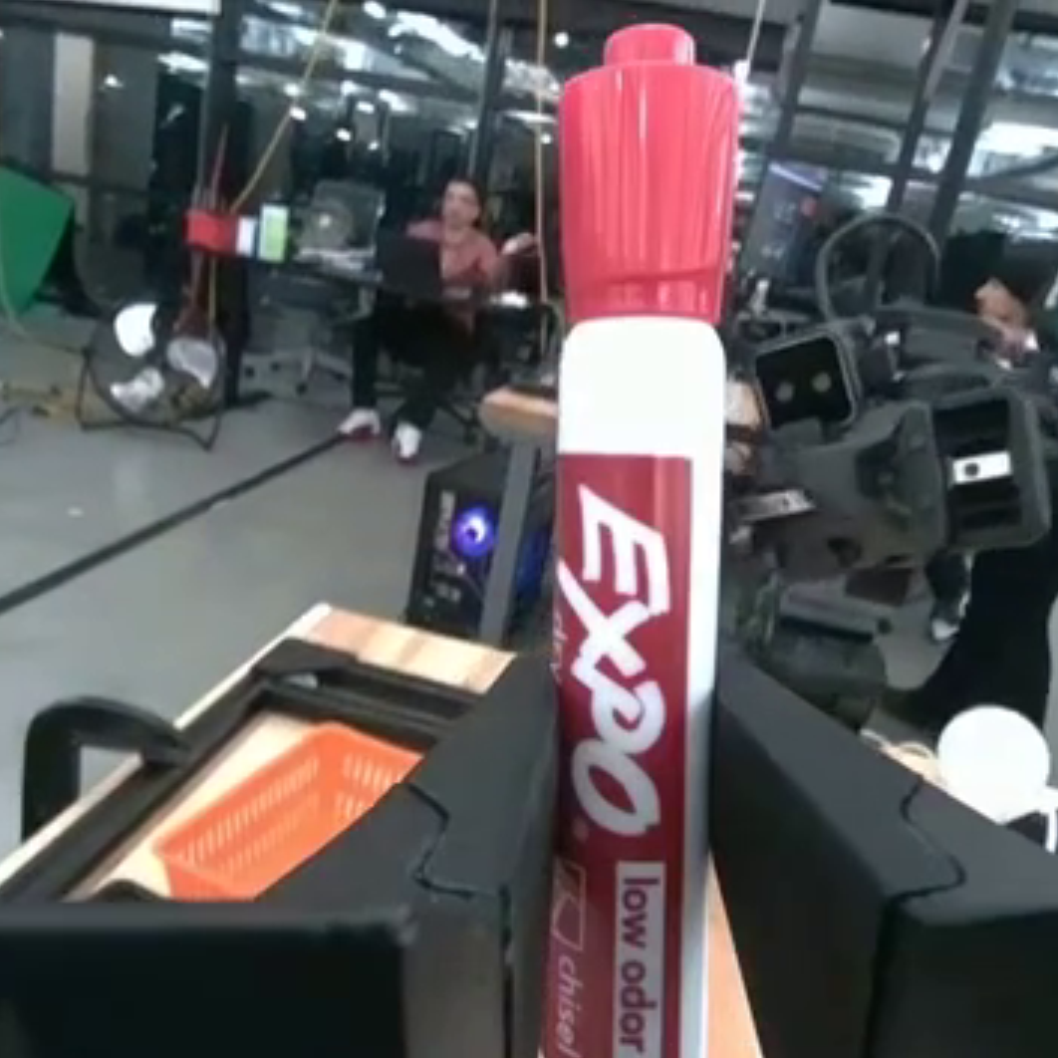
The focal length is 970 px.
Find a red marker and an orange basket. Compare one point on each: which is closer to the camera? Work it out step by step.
Red marker: pixel (650, 112), depth ≈ 8.8 cm
Orange basket: pixel (291, 805), depth ≈ 55.8 cm
Depths: 8.8 < 55.8
Answer: red marker
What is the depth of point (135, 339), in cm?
416.9
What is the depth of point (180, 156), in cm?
482.1
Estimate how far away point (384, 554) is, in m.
3.409
